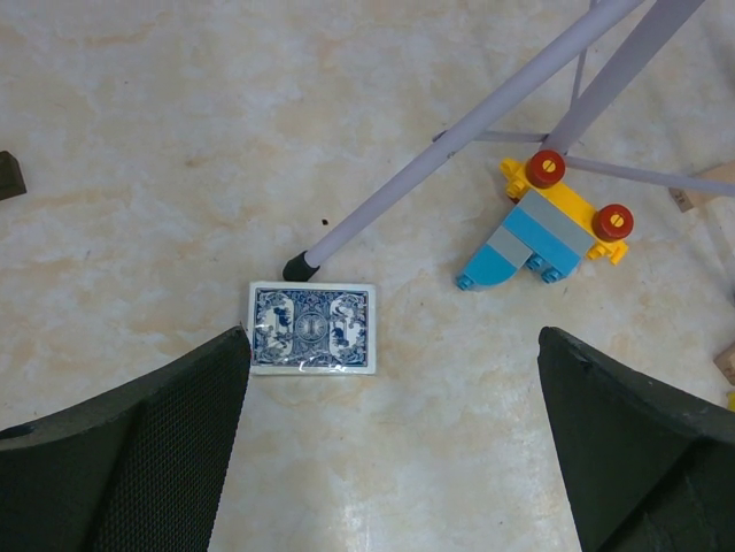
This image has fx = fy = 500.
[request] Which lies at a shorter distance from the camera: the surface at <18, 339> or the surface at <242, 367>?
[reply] The surface at <242, 367>
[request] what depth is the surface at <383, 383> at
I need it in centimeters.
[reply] 36.4 cm
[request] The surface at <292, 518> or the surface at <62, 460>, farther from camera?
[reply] The surface at <292, 518>
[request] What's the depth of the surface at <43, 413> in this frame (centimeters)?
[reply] 33.7 cm
